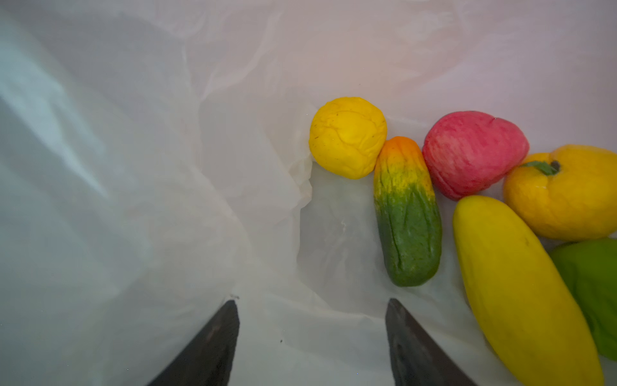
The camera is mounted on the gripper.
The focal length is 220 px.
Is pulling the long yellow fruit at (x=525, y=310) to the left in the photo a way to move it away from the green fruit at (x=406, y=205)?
no
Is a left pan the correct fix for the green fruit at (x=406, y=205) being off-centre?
no
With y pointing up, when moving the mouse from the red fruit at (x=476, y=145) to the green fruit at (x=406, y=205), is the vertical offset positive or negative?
negative
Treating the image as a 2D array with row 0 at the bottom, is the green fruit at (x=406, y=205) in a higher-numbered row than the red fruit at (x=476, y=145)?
no
